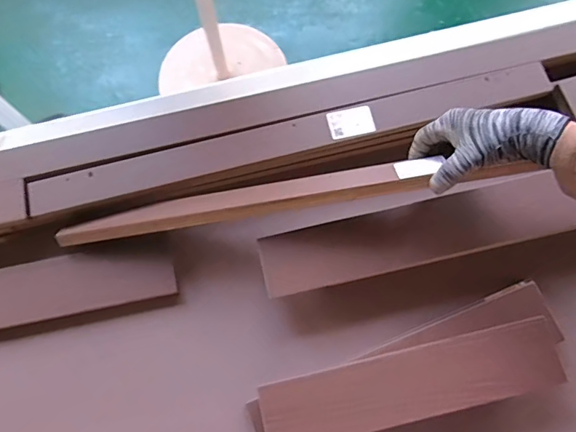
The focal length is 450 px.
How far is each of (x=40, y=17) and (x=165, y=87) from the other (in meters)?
0.577

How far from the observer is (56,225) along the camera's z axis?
1.988ft

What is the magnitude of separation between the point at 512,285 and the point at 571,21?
0.505 m

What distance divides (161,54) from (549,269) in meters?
1.382

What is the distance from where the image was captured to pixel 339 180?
58.1 centimetres

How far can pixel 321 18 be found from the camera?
5.324ft

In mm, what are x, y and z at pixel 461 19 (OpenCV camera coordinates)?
(638, -725, 1651)

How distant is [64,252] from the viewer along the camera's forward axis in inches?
24.29

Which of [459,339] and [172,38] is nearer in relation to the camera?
[459,339]

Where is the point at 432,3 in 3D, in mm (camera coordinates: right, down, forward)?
(524, -773, 1626)

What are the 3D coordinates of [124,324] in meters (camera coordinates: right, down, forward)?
(-0.228, 0.151, 0.628)

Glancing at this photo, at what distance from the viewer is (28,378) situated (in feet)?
1.985

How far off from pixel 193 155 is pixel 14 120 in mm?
712

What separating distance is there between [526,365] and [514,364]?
1.6cm

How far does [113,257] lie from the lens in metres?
0.619

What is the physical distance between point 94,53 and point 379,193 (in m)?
1.419

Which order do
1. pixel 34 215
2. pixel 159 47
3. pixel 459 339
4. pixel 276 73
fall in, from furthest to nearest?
pixel 159 47 → pixel 276 73 → pixel 34 215 → pixel 459 339

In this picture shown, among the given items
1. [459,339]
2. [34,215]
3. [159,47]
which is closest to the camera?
[459,339]

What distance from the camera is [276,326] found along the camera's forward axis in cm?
62.8

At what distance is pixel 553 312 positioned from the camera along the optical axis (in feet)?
2.000

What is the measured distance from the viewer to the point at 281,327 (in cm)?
62.7

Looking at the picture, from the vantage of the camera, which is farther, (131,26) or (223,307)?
(131,26)

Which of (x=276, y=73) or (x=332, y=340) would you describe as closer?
(x=332, y=340)
